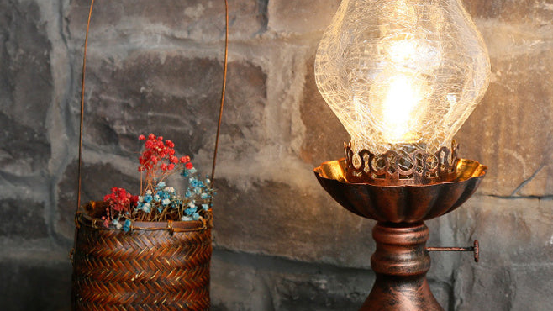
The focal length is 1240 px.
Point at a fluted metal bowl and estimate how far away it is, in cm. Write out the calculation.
Position in the image: (401, 194)
Endpoints: (329, 192), (475, 189)
Size in pixels = √((475 − 329)² + (192 − 189)²) = 146 px
True size ≈ 11.4 cm
Distance = focal length × true size ÷ size in pixels = 1240 × 11.4 ÷ 146 = 96.8 cm
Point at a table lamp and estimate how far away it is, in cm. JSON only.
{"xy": [401, 141], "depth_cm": 99.0}
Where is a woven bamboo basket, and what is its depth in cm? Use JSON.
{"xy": [142, 261], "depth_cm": 105.1}
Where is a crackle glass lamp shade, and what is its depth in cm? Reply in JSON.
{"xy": [401, 16], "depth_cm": 97.4}
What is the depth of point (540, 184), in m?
1.096
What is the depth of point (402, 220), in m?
0.979
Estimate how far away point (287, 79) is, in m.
1.170
